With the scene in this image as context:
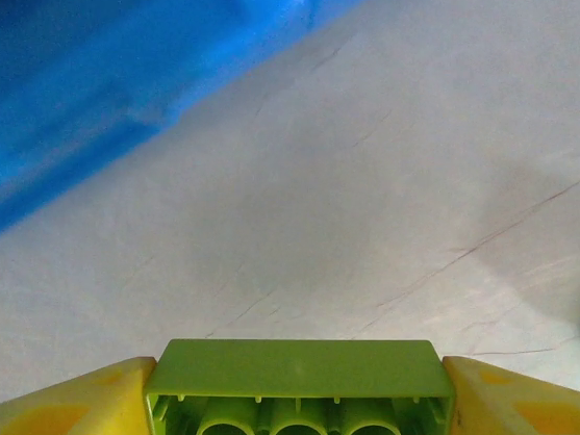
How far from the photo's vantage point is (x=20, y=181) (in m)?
0.09

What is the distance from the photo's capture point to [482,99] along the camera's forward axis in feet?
0.42

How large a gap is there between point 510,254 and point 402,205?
0.04 metres

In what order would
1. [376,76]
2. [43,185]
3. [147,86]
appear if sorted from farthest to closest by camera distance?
1. [376,76]
2. [43,185]
3. [147,86]

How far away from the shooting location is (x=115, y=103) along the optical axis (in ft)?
0.26

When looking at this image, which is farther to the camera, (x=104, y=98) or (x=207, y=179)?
(x=207, y=179)

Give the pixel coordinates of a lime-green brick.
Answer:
(299, 376)

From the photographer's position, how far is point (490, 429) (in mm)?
70

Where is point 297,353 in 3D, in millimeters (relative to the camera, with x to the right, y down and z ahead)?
(2, 30, 90)

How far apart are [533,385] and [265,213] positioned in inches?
3.54

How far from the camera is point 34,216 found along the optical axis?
140mm

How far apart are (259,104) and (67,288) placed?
0.309ft

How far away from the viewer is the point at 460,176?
134 mm

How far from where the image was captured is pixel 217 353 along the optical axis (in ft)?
0.30

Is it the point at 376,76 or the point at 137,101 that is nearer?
the point at 137,101

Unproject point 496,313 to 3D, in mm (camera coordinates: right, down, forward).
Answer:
(74, 35, 144)

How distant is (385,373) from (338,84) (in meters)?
0.09

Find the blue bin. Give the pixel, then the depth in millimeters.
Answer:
[94, 80], 77 millimeters

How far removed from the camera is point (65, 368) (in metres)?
0.15
